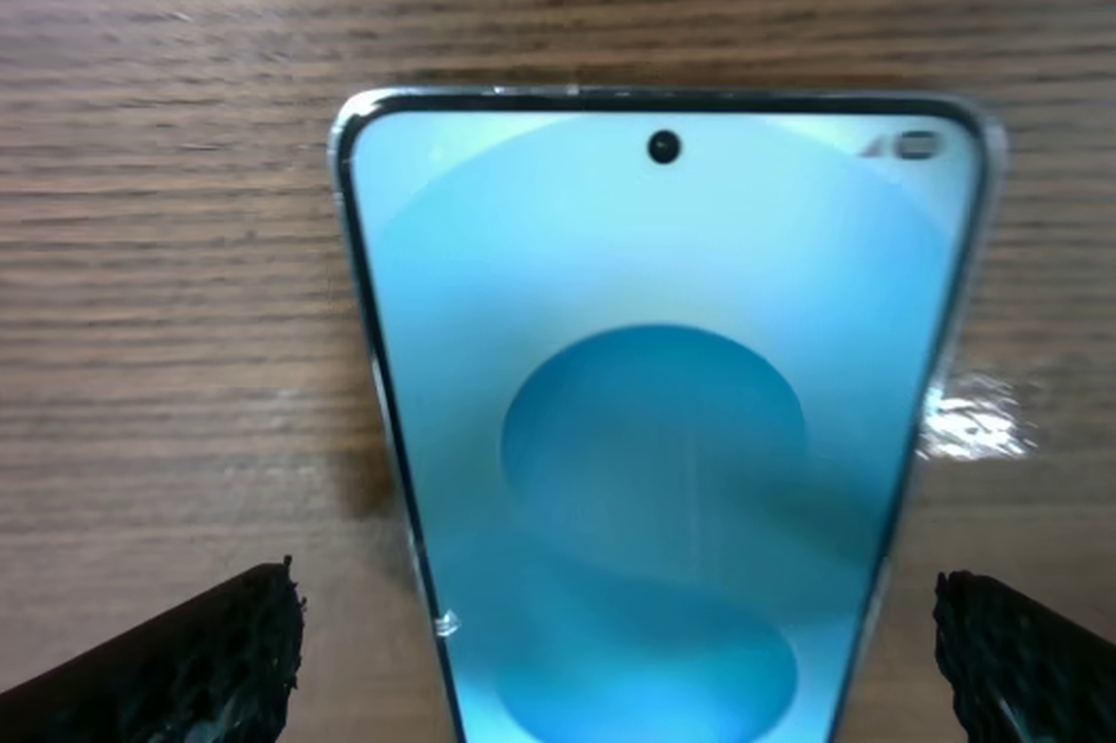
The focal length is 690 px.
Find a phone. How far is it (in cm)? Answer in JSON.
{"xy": [661, 263], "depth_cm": 8.0}
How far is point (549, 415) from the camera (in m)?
0.090
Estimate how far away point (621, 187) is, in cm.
7.5
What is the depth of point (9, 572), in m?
0.113
